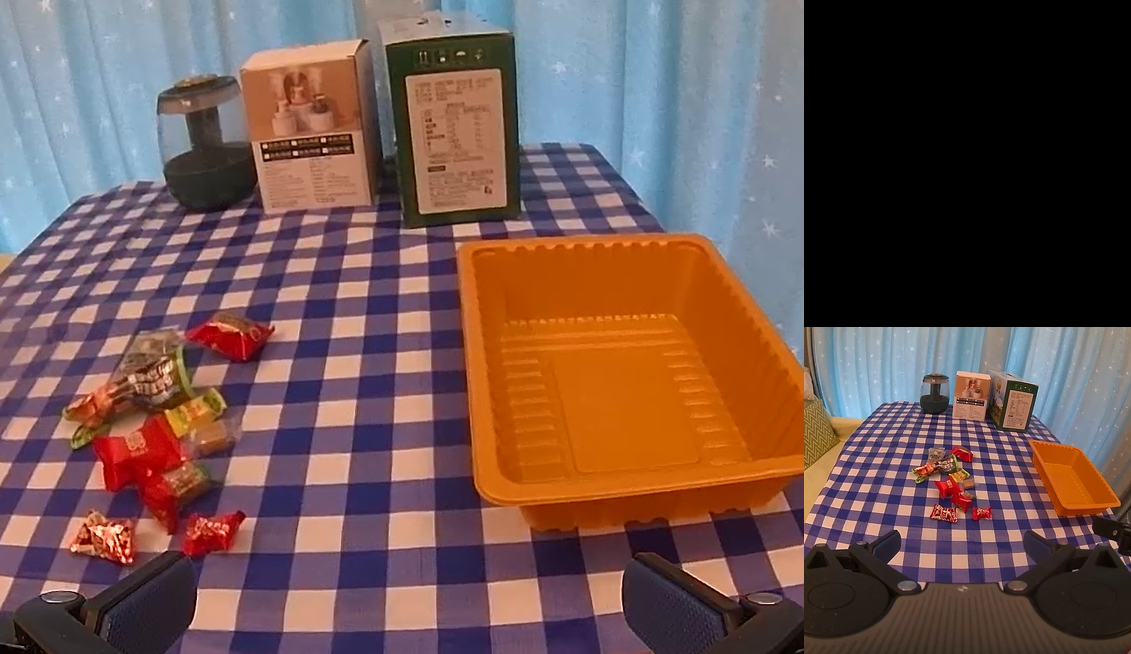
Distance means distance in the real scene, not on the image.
Measured point to point, pixel (559, 550) and pixel (275, 314) are 336 mm apart.
The Euclidean distance from pixel (230, 456) to the tray @ (638, 382) measures 300 mm.
Looking through the camera, the tray @ (638, 382) is about 464 mm away.
The distance from the camera to pixel (649, 249) is 512 mm.
Seen from the camera, pixel (407, 82) lies at a depth of 612 mm.
Pixel (559, 550) has a depth from the camera of 349 mm.
